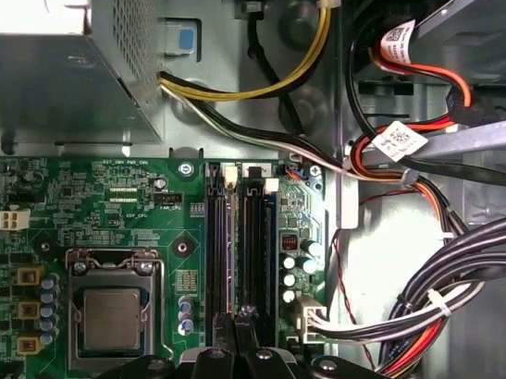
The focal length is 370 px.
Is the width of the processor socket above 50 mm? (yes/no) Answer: no
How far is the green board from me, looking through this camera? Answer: 205 mm
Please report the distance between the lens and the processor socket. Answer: 196 mm
